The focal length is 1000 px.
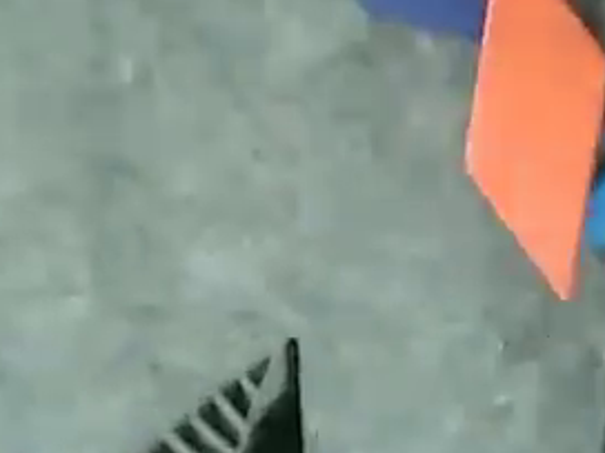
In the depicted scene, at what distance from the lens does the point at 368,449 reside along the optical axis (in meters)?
0.226

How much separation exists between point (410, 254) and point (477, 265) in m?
0.015

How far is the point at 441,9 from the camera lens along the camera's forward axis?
20.2 centimetres

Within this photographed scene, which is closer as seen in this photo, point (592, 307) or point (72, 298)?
point (592, 307)

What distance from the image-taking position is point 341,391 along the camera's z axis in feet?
0.741

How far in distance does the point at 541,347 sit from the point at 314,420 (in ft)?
0.177

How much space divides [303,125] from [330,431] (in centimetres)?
6.9

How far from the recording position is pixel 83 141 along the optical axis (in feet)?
0.757

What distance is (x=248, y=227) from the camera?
225 mm

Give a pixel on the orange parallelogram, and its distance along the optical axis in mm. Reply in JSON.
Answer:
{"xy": [541, 112], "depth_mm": 190}

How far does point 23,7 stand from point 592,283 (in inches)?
5.47

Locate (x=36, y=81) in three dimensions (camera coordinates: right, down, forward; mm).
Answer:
(-59, -32, 232)

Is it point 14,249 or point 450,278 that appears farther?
point 14,249

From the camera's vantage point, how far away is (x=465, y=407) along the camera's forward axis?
220 mm

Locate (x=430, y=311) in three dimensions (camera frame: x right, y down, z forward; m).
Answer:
(0.028, 0.019, 0.219)

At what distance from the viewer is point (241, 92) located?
222mm

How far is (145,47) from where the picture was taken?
0.226 metres
